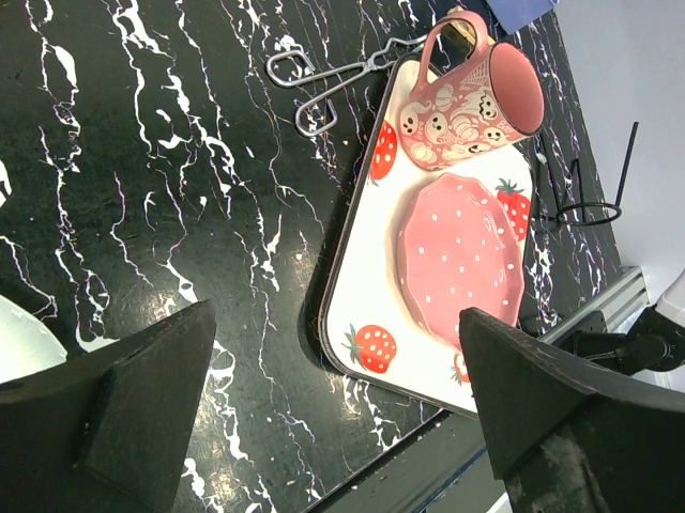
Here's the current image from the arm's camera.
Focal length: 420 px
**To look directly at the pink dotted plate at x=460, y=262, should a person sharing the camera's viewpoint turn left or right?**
right

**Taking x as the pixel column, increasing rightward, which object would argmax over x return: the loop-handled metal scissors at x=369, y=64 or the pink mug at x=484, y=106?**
the pink mug

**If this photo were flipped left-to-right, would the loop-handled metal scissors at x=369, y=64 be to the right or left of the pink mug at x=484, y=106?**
right

